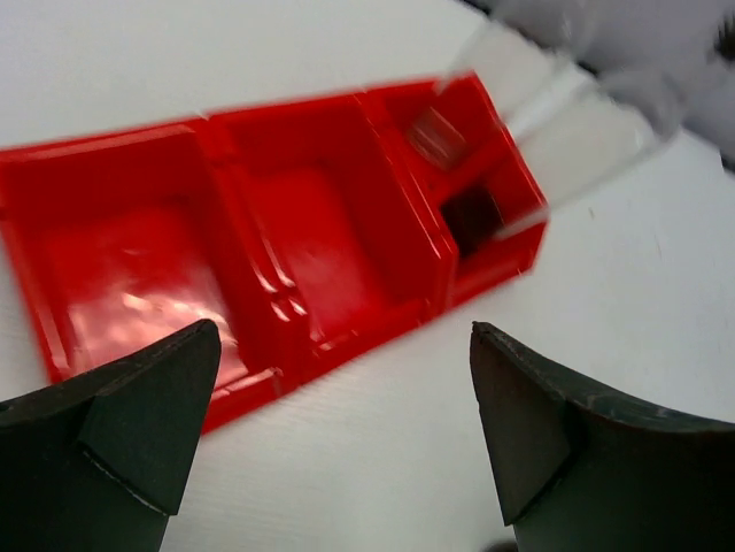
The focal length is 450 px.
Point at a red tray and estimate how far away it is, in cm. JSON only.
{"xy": [287, 224], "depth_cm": 35.5}
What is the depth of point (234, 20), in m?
0.399
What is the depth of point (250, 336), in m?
0.311
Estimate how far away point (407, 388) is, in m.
0.360
